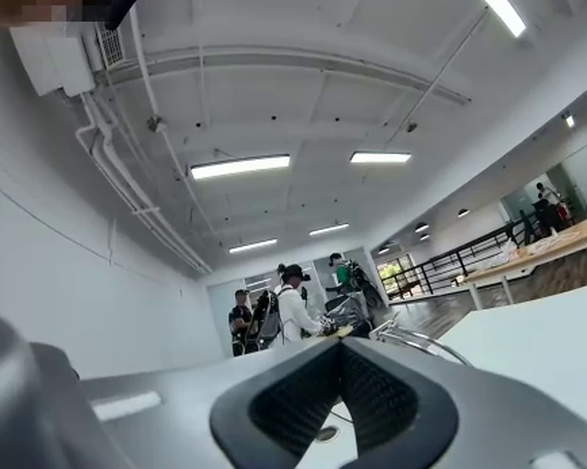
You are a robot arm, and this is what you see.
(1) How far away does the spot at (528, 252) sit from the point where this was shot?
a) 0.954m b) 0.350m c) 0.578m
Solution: a)
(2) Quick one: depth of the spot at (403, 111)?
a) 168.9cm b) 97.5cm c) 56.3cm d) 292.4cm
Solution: d)
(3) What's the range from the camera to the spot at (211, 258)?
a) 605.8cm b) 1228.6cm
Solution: a)
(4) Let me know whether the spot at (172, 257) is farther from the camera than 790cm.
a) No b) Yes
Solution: a)
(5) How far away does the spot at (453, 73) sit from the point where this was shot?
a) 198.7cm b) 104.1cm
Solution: a)
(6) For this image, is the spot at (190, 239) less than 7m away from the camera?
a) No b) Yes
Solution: b)
